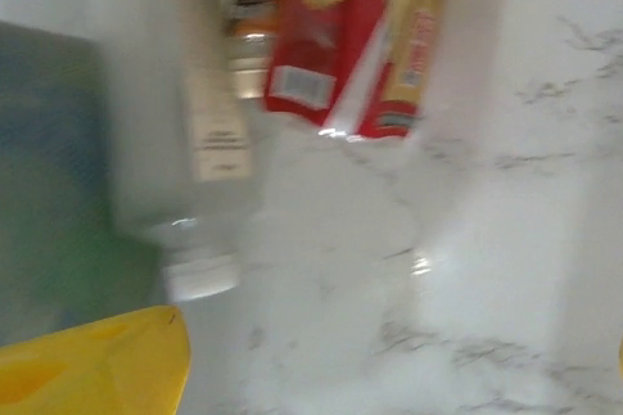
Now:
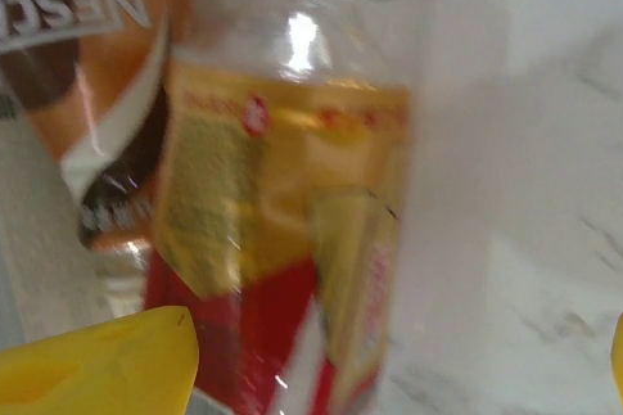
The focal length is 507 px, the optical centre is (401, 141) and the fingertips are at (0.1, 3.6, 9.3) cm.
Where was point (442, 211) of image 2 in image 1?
[466, 19]
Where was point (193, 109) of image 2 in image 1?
out of view
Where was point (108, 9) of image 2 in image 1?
out of view
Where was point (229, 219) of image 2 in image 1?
out of view
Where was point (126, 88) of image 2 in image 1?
out of view
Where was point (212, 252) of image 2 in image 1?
out of view
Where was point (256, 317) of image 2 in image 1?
[349, 18]
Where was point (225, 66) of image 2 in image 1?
out of view
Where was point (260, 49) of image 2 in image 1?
out of view
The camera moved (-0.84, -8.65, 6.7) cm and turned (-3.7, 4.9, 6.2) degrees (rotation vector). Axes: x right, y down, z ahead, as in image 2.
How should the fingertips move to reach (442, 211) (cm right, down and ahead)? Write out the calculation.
Match in image 1: (466, 19)
Lens distortion: small
Corrected for the turn = (466, 19) rotated by (3.7, -4.9, -6.2) degrees = (408, -19)
Parallax in y = -19 - 211 = -230 px
Pixels from centre = -19 - 141 = -160 px
Depth = (focal length * move down - pixels from centre * move ahead) / parallax = (507 * (-8.65) - (-160) * 6.7) / (-230) = (-4385.55 - (-1072)) / (-230) = -3313.55 / (-230) = 14.4 cm
Right of the camera = (x - centre x) * depth / focal length = (442 - 401) * 14.4 / 507 = 1.2 cm
Down from the camera = (y - centre y) * depth / focal length = (211 - 141) * 14.4 / 507 = 2.0 cm
From the fingertips = (right, down, depth) - fingertips = (1.2, 2.0, 14.4) - (0.1, 3.6, 9.3) = (1.1, -1.6, 5.1) cm
If I closed now, would that point be between the fingertips? no
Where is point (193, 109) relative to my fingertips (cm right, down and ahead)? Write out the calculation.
Match in image 1: out of view, so can't triangulate
Depth ≈ 10.3 cm
Right of the camera = (x - centre x) * depth / focal length = (193 - 401) * 10.3 / 507 = -4.2 cm
Down from the camera = (y - centre y) * depth / focal length = (109 - 141) * 10.3 / 507 = -0.7 cm
From the fingertips = (right, down, depth) - fingertips = (-4.2, -0.7, 10.3) - (0.1, 3.6, 9.3) = (-4.3, -4.3, 1.0) cm
If I closed now, would that point be between the fingertips? no
